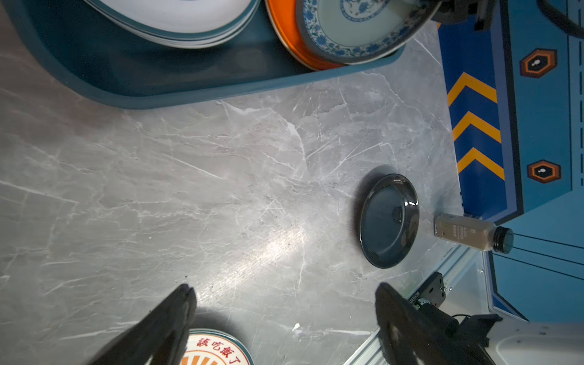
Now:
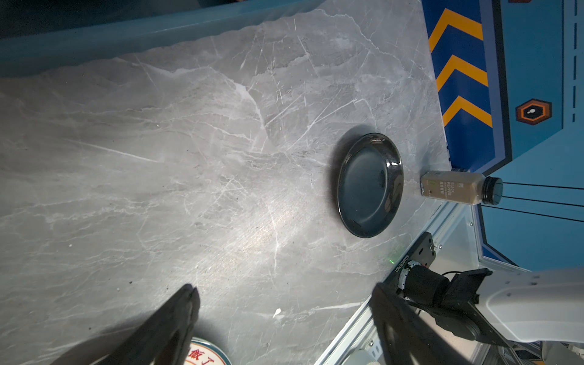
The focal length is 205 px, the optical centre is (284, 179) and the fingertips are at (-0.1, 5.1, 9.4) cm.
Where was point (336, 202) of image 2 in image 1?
[358, 231]
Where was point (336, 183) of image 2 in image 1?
[360, 214]
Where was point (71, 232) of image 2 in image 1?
[153, 227]
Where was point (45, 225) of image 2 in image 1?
[136, 218]
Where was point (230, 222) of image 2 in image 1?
[268, 236]
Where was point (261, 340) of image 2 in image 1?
[279, 351]
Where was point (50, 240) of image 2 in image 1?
[137, 231]
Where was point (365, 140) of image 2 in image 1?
[388, 179]
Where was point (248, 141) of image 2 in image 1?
[291, 169]
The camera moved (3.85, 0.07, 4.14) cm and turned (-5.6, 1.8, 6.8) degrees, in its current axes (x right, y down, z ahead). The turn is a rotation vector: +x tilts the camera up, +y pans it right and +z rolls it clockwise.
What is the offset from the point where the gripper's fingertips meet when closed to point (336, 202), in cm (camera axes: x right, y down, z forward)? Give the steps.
Match in image 1: (358, 231)
Lens distortion: small
Corrected for the turn = (358, 231) rotated by (5.6, -1.8, -6.8) degrees = (354, 201)
Disparity in x = 354 - 336 = 18 px
Pixels from centre = 354 - 284 = 70 px
Depth = (focal length × move right - pixels from centre × move ahead) / disparity = (205 × 3.85 - 70 × 4.14) / 18 = (789.25 - 289.8) / 18 = 499.45 / 18 = 27.7 cm
Right of the camera ≈ 7.0 cm
Down from the camera ≈ 2.9 cm
Offset = (right, down, depth) - fingertips = (7.0, 2.9, 27.7) - (-0.1, 5.1, 9.4) = (7.1, -2.2, 18.3) cm
Is that point where the fingertips would close? no
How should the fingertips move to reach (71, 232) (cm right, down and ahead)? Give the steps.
Match in image 1: (153, 227)
Lens distortion: small
Corrected for the turn = (153, 227) rotated by (5.6, -1.8, -6.8) degrees = (152, 222)
Disparity in x = 152 - 71 = 81 px
Pixels from centre = 152 - 284 = -132 px
Depth = (focal length × move right - pixels from centre × move ahead) / disparity = (205 × 3.85 - (-132) × 4.14) / 81 = (789.25 - (-546.48)) / 81 = 1335.73 / 81 = 16.5 cm
Right of the camera ≈ -17.2 cm
Down from the camera ≈ 4.0 cm
Offset = (right, down, depth) - fingertips = (-17.2, 4.0, 16.5) - (-0.1, 5.1, 9.4) = (-17.1, -1.1, 7.1) cm
Is that point where the fingertips would close? no
